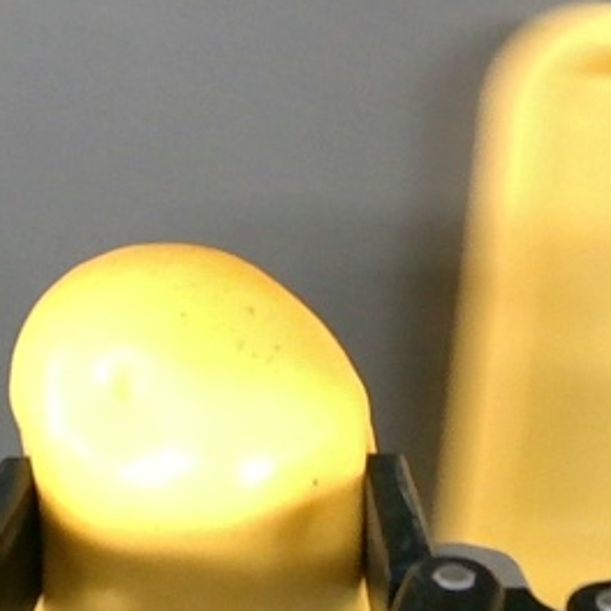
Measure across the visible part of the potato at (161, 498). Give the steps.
True size ≈ 5.4 cm
Endpoints: (39, 511), (364, 478)
Size in the image = √((364 − 39)² + (511 − 478)²) = 327 px
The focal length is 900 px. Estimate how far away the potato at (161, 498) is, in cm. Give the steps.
Depth = focal length × true size ÷ size in the image = 900 × 5.4 ÷ 327 = 14.9 cm
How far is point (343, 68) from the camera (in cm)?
31.7
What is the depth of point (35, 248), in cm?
32.8
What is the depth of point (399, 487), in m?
0.143
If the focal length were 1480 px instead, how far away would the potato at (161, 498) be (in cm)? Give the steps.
Depth = focal length × true size ÷ size in the image = 1480 × 5.4 ÷ 327 = 24.4 cm
